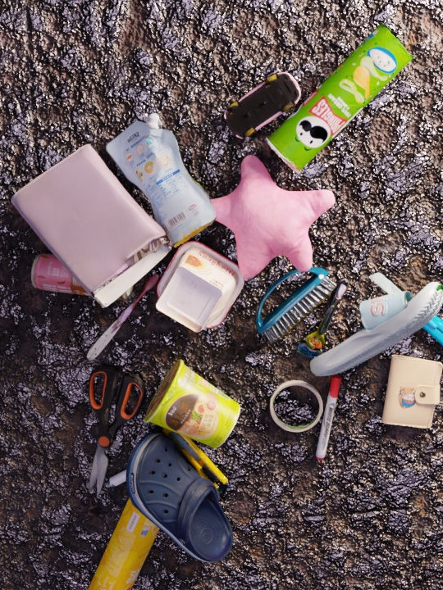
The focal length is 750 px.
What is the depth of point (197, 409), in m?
1.133
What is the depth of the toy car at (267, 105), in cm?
111.1
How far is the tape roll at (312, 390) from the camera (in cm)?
122.4
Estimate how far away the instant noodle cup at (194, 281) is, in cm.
113.1
